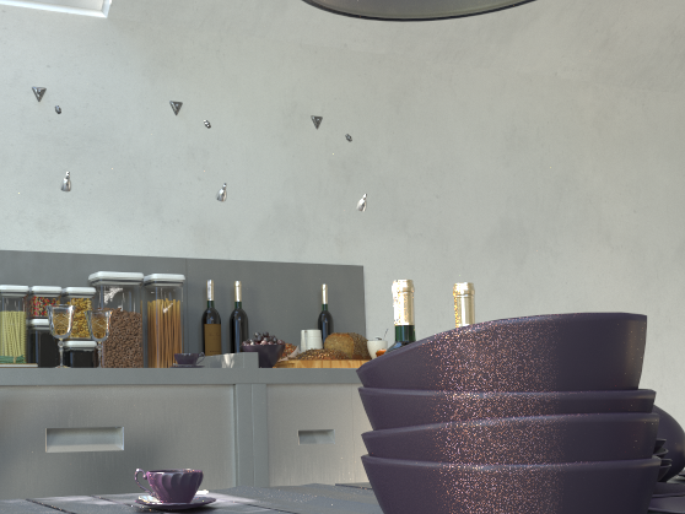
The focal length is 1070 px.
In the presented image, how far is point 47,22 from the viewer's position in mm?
3794

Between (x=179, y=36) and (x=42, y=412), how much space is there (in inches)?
65.6

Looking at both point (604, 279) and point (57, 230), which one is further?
point (604, 279)

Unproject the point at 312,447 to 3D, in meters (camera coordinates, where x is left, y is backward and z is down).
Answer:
(0.11, -3.51, 0.62)

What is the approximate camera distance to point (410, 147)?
4.55 m

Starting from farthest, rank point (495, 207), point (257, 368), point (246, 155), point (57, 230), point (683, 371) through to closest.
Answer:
point (683, 371) > point (495, 207) > point (246, 155) > point (57, 230) > point (257, 368)

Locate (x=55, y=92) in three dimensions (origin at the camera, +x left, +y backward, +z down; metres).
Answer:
(1.02, -3.78, -0.59)

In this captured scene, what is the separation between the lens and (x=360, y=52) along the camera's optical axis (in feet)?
14.7

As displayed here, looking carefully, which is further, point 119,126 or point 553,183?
point 553,183

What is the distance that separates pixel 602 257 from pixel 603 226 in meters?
0.14

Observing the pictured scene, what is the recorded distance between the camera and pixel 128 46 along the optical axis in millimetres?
3949

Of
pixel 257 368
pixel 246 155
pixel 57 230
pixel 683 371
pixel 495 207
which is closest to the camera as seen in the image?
pixel 257 368

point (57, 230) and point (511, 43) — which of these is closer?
point (57, 230)

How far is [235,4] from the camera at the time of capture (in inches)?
162

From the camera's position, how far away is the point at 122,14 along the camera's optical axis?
394 centimetres

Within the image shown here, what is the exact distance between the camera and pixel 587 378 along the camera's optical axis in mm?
789

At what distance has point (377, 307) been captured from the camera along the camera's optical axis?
4.36 metres

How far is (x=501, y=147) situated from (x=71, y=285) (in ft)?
6.70

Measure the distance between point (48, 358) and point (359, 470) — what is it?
1098mm

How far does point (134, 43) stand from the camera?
156 inches

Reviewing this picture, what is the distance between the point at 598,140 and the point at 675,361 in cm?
106

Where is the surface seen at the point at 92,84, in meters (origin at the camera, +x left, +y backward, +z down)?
(0.90, -3.85, -0.63)

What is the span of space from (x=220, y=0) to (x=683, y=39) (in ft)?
7.40
